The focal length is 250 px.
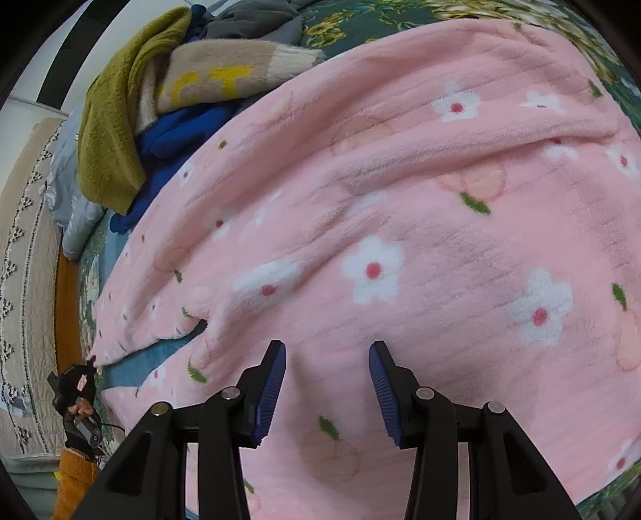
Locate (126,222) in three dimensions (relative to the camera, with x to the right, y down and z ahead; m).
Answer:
(-0.354, -0.100, 0.320)

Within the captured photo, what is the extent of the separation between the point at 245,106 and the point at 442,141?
252 millimetres

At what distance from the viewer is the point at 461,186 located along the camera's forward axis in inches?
4.45

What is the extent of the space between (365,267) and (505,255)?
76 millimetres

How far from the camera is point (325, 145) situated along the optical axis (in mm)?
153

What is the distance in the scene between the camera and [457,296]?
10.9 centimetres

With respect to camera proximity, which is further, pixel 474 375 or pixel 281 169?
pixel 281 169

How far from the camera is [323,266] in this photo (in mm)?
143

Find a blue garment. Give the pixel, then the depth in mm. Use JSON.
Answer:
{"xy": [176, 132], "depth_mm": 244}

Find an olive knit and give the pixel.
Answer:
(108, 132)

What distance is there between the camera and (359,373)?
0.422 feet

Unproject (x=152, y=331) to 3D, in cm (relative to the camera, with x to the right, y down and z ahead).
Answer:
(-19.9, 6.2, 22.5)

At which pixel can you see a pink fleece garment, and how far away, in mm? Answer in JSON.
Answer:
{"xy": [400, 207], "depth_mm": 123}

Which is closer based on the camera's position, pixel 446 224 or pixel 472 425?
pixel 472 425

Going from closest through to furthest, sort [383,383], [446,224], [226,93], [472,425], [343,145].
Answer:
[472,425] → [383,383] → [446,224] → [343,145] → [226,93]

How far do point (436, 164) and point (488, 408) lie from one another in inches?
4.78

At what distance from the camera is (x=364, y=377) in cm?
12.7

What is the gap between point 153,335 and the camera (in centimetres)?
22.4

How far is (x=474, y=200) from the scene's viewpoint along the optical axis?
109 millimetres

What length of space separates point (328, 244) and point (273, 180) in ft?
0.24
